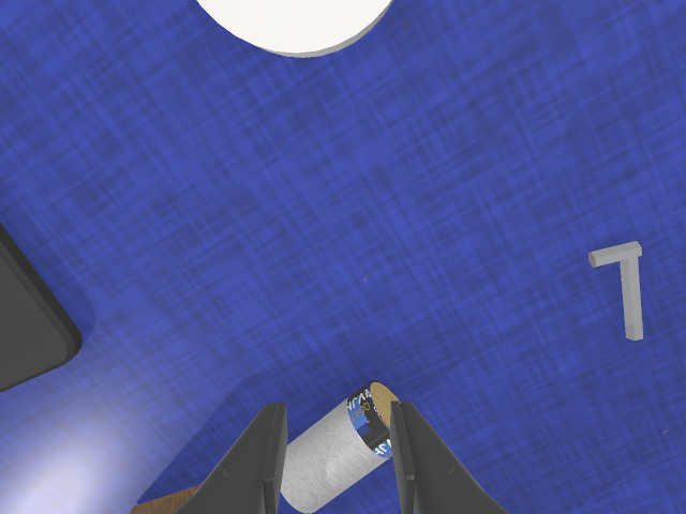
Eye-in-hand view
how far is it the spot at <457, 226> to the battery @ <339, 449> Measured point to point, the spot at <457, 226> and the battery @ <339, 449> are 8.8 cm apart.
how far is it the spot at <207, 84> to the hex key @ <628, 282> Measured point to point, the spot at <207, 84> and the hex key @ <628, 282> are 15.6 cm apart.
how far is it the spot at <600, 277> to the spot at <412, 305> Measured point to point, the spot at <600, 277> and the spot at <412, 305> are 6.8 cm apart.
